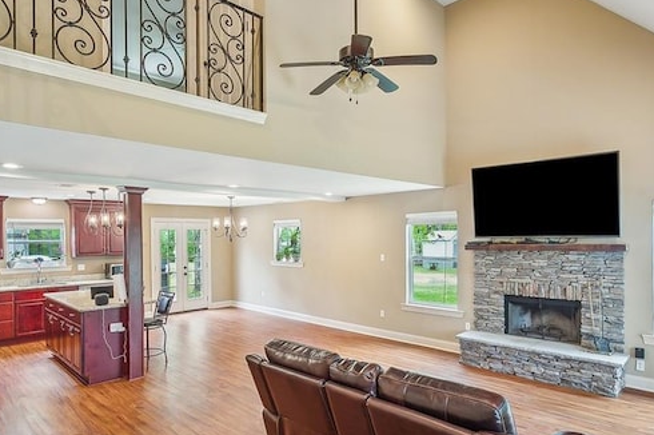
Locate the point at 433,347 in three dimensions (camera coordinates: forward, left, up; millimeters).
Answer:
(6847, -1675, -2058)

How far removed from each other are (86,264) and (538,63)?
870 centimetres

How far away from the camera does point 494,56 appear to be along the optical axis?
249 inches

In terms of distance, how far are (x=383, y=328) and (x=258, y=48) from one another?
16.9ft

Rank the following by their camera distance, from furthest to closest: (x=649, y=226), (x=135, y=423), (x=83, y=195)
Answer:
(x=83, y=195) > (x=649, y=226) > (x=135, y=423)

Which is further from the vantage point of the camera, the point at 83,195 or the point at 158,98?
the point at 83,195

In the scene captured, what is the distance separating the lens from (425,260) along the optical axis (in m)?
7.12

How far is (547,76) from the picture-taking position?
579 cm

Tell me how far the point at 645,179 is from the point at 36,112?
593 centimetres

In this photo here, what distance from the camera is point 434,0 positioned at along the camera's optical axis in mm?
6713

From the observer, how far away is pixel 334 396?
2.67 meters

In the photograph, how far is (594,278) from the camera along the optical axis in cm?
528

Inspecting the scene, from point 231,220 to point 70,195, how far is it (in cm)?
348

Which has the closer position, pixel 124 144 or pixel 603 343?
pixel 124 144

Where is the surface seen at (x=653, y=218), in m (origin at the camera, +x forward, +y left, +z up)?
(4.94, -3.67, -0.01)

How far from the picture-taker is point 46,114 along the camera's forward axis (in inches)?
116

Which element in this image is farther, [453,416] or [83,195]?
[83,195]

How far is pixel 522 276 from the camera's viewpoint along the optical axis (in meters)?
5.85

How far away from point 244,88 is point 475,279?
4167 millimetres

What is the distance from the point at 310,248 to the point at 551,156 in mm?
4850

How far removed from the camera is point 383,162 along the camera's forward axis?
5.55m

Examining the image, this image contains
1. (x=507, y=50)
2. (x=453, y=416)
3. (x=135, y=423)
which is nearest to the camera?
(x=453, y=416)

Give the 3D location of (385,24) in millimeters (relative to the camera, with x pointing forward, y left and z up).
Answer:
(5783, -753, 2496)
